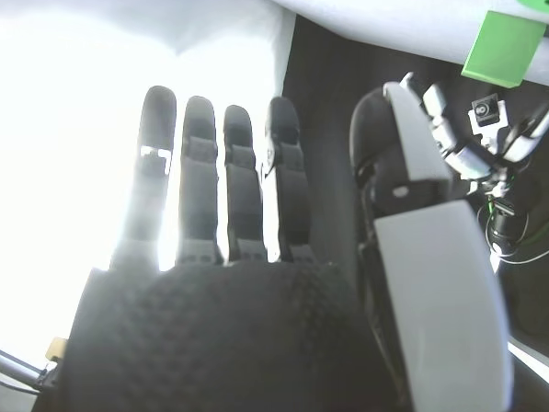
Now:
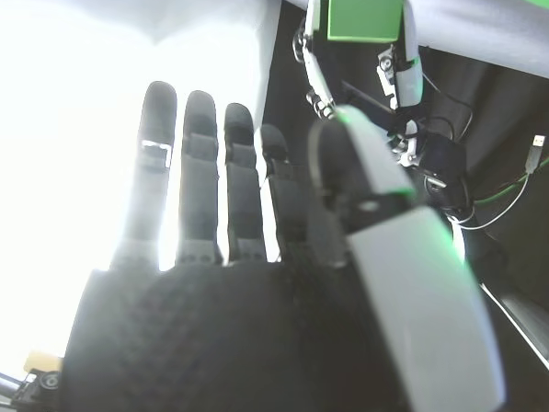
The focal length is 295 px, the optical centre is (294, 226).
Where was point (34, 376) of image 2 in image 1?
[55, 364]
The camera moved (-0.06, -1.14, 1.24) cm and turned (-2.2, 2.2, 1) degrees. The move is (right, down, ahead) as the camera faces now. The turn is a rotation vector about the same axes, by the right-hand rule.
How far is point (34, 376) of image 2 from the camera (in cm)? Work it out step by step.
In image 1: (55, 364)
Lens distortion: too large to triangulate
Depth by eye: about 25.7 cm
